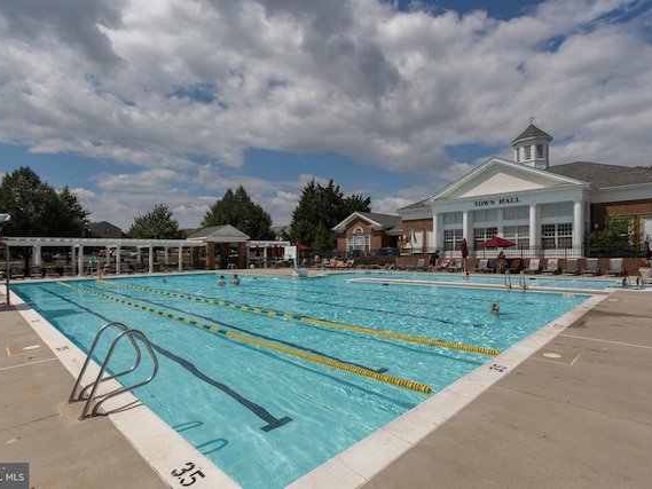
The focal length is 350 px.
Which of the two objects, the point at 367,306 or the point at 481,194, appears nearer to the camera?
the point at 367,306

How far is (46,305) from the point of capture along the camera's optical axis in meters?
13.7

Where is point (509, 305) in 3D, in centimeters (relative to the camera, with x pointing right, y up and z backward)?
(646, -215, -1267)

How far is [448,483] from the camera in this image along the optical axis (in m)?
2.53

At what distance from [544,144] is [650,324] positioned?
87.6 feet

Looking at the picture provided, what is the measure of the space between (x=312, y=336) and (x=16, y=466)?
21.4 feet

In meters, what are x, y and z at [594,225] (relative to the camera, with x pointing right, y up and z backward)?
(18.13, 1.31, -24.44)

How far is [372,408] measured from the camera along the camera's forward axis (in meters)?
5.00

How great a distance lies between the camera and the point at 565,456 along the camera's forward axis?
2.88m

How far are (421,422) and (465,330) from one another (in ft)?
20.6

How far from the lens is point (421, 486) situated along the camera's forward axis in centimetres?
250

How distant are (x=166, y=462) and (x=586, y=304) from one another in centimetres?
1182

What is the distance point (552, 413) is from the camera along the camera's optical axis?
11.8 ft

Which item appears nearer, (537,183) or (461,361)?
(461,361)

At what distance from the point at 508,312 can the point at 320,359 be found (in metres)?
7.51

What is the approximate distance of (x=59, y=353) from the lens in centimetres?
576

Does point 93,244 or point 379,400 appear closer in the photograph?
point 379,400

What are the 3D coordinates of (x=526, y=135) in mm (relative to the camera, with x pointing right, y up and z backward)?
(16649, 9045, -29869)

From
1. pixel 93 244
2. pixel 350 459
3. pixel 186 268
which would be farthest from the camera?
pixel 186 268

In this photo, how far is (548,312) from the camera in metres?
11.1

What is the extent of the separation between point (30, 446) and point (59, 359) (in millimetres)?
2983

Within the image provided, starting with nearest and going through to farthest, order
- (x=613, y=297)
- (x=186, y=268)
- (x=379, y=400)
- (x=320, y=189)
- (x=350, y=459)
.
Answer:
(x=350, y=459)
(x=379, y=400)
(x=613, y=297)
(x=186, y=268)
(x=320, y=189)

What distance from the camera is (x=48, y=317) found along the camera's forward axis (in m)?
11.2
